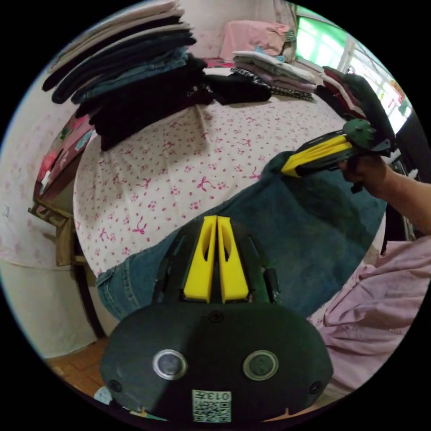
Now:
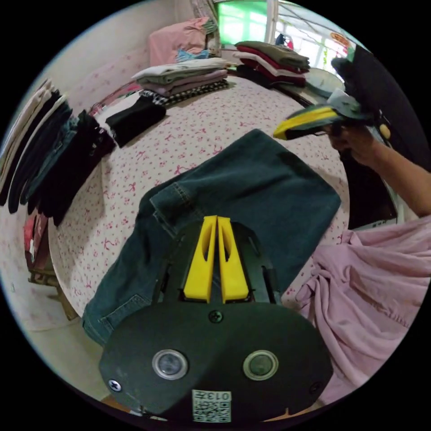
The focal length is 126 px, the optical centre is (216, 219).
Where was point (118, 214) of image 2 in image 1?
[227, 160]
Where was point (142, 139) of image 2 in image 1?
[248, 108]
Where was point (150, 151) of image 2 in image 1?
[262, 122]
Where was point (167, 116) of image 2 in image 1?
[269, 101]
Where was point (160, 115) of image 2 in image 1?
[264, 97]
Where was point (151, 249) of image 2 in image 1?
[278, 204]
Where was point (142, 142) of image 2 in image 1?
[250, 111]
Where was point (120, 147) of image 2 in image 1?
[222, 104]
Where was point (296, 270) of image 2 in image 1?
[361, 259]
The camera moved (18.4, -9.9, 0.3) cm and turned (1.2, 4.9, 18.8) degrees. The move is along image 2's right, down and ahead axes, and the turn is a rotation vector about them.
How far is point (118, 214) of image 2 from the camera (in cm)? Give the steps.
Match in image 1: (227, 160)
Lens distortion: too large to triangulate
Depth by eye ~ 23.2 cm
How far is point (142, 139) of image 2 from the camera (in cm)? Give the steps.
Match in image 1: (248, 108)
Lens distortion: too large to triangulate
Depth by eye ~ 29.6 cm
